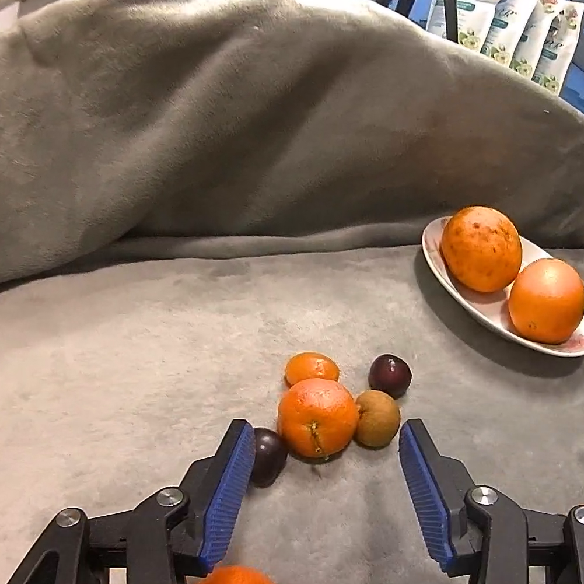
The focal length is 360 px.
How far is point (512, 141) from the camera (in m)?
0.276
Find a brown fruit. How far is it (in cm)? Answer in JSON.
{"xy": [378, 425], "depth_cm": 16.6}
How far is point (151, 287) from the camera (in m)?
0.219
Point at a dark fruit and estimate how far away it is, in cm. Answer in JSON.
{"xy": [391, 375], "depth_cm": 19.2}
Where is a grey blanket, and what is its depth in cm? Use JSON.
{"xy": [180, 109], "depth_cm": 16.9}
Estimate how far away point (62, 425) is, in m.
0.142
